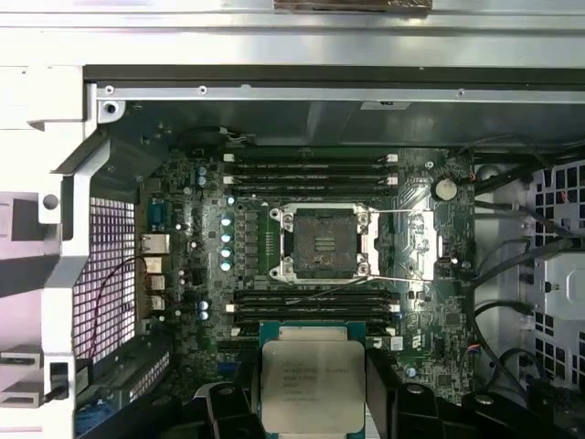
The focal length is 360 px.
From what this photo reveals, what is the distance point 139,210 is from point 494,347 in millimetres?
361

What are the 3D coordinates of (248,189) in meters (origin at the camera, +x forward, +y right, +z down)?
(0.339, -0.040, -0.033)

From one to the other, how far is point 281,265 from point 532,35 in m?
0.346

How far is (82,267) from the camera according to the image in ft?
0.655

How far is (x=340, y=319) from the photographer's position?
33.9 cm

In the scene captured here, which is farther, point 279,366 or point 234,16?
point 234,16

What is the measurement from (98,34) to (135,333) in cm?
29.6

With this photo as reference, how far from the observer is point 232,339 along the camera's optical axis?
340 mm

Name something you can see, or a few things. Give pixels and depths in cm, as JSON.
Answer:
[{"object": "socket", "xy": [321, 242], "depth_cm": 34.0}, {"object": "cpu", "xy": [311, 384], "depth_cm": 15.2}]

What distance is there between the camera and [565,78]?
19.3 cm

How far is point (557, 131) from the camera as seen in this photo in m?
0.269

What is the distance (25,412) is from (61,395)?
23.4 cm

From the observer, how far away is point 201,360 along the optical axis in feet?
1.118

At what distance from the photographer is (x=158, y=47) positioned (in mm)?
361

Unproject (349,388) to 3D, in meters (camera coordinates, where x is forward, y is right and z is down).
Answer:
(0.152, 0.025, 0.069)

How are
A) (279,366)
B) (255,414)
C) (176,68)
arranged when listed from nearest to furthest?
(255,414)
(279,366)
(176,68)

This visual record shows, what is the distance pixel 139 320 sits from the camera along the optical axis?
30.9 cm

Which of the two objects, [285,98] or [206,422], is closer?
[206,422]
